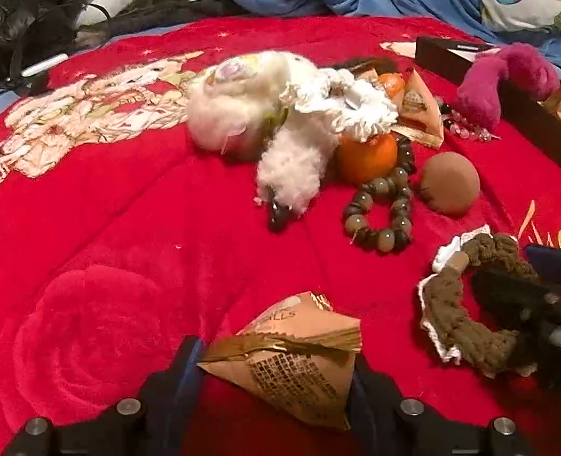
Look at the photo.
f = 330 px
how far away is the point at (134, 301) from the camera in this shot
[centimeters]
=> 12.5 centimetres
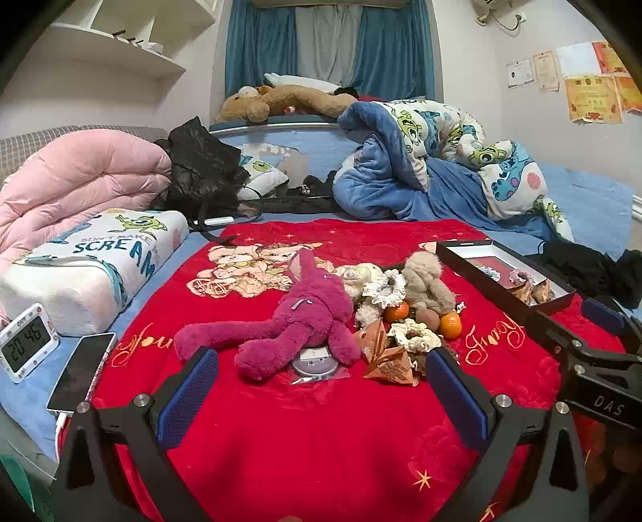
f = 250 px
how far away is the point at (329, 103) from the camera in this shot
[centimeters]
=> 110.2 centimetres
